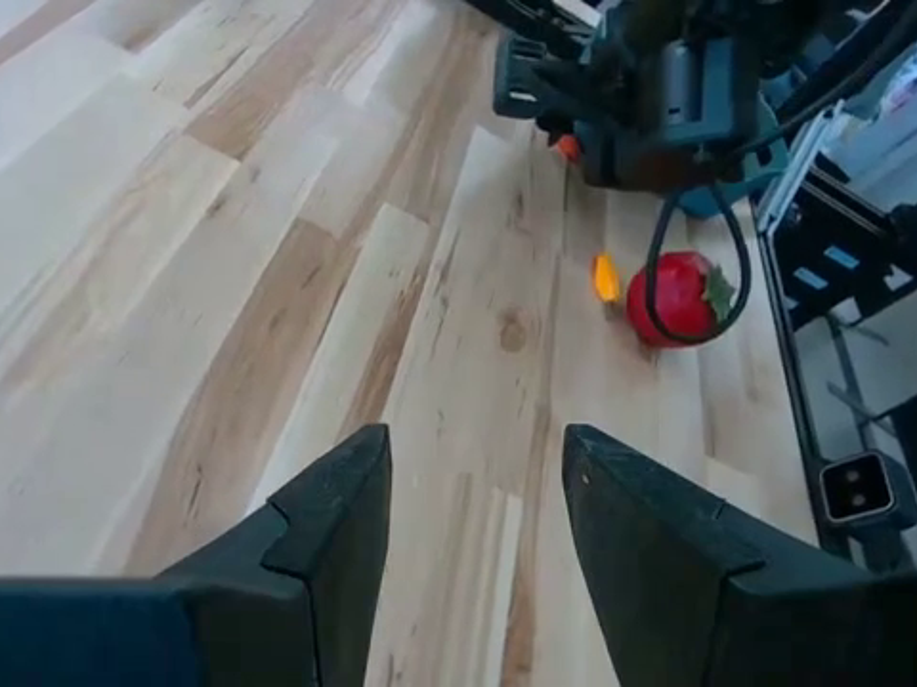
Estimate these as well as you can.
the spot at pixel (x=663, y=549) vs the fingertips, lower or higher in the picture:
Lower
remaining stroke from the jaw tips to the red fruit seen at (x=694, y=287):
300 mm
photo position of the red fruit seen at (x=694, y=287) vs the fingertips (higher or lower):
Higher
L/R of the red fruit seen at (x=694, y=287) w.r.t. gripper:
Right
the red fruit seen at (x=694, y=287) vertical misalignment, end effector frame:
Down: 45 mm
